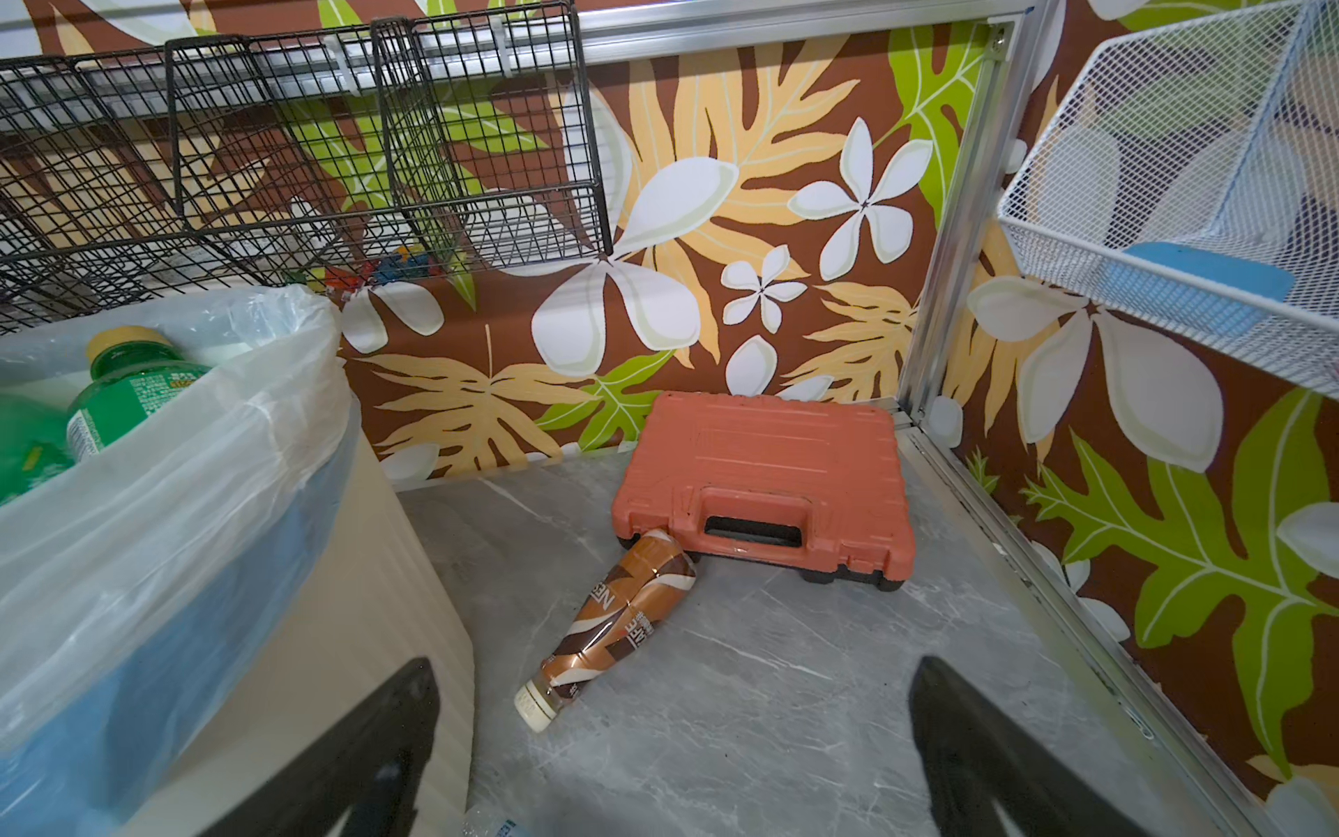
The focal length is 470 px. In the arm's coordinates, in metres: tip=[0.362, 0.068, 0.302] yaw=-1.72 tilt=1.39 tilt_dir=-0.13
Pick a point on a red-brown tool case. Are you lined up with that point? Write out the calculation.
Red-brown tool case: at (768, 478)
Going straight down, the gripper lands: below the image
Error right in the image: about 0.074 m
Error up in the image: about 0.276 m
Image right, in the arm's axes = (cos(yaw), sin(yaw)) = (cos(-1.72), sin(-1.72)) = (-0.149, -0.989)
Image up, in the arm's axes = (-sin(yaw), cos(yaw)) = (0.989, -0.149)
Move = error right * image right + error up * image up = 0.074 * (-0.149, -0.989) + 0.276 * (0.989, -0.149) = (0.262, -0.114) m
Target = tip + move = (0.362, 0.068) + (0.262, -0.114) = (0.624, -0.046) m
Distance to move = sqrt(0.262^2 + (-0.114)^2) = 0.286 m
Lined up (within 0.02 m)? 0.286 >= 0.02, so no
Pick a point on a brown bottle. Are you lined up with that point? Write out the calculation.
Brown bottle: at (623, 616)
Going straight down, the gripper lands: below the image
Error right in the image: about -0.059 m
Error up in the image: about 0.158 m
Image right, in the arm's axes = (cos(yaw), sin(yaw)) = (cos(-1.72), sin(-1.72)) = (-0.149, -0.989)
Image up, in the arm's axes = (-sin(yaw), cos(yaw)) = (0.989, -0.149)
Move = error right * image right + error up * image up = -0.059 * (-0.149, -0.989) + 0.158 * (0.989, -0.149) = (0.165, 0.035) m
Target = tip + move = (0.362, 0.068) + (0.165, 0.035) = (0.527, 0.103) m
Distance to move = sqrt(0.165^2 + 0.035^2) = 0.169 m
Lined up (within 0.02 m)? 0.169 >= 0.02, so no
